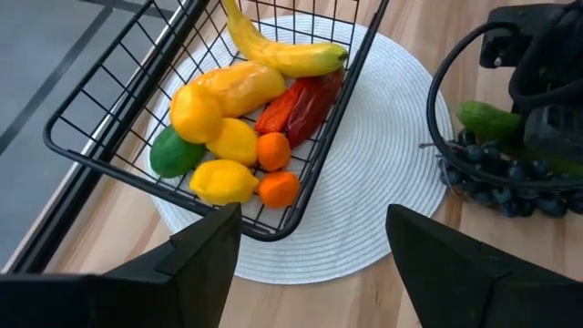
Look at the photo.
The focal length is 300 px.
1. How big is the gap between the gripper tips and the red chilli? Tell me briefly.
Around 25.0 centimetres, I'd say.
2. If the gripper were to line up with the yellow banana, would it shift left or right? Tell me briefly.
Left.
3. In the image seen by the wrist camera, must the arm shift upward or downward to aim at the yellow banana? Tell me briefly.
It has to go up to point at the yellow banana.
4. What's the remaining forward stroke to the yellow banana? Tell me briefly.
Looks like 26.9 centimetres.
